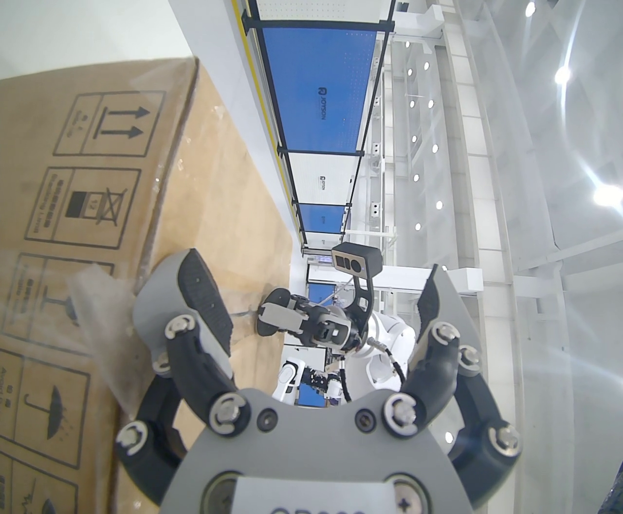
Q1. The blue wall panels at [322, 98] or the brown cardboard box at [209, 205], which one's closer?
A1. brown cardboard box

